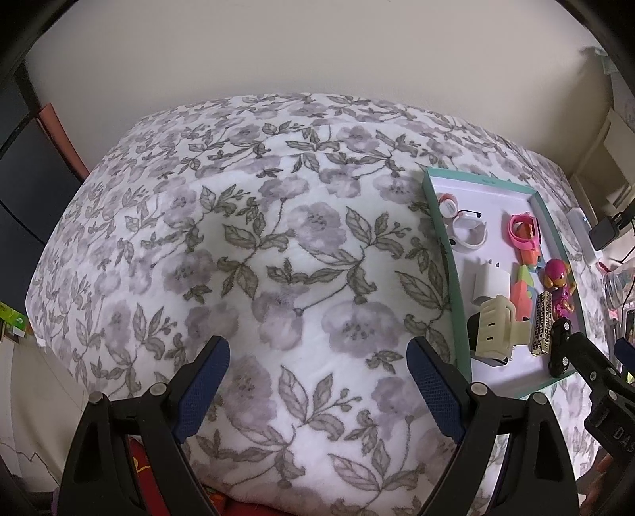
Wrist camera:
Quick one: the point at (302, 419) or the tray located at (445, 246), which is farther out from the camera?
tray located at (445, 246)

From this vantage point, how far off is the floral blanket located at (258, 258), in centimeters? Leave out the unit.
26

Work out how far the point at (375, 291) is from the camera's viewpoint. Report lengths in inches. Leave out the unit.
9

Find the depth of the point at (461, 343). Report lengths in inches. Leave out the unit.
8

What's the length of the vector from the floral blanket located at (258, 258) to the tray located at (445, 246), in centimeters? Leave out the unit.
20

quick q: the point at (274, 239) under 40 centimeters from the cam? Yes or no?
yes

